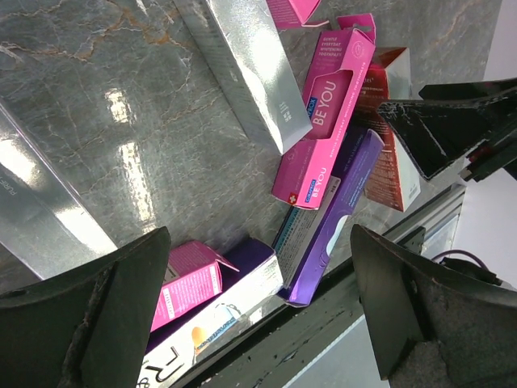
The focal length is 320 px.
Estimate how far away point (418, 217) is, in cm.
59.6
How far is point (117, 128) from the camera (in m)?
0.20
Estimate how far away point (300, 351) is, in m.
0.45
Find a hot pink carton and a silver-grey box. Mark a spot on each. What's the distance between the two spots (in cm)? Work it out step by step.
Hot pink carton: pixel (192, 280), depth ~ 23.2 cm
Silver-grey box: pixel (234, 32), depth ~ 18.6 cm
Offset in the image plane ~ 16.2 cm
Depth offset = 23.2 - 18.6 = 4.6 cm
Distance = sqrt(offset in the image plane**2 + depth offset**2) = sqrt(16.2**2 + 4.6**2) = 16.8 cm
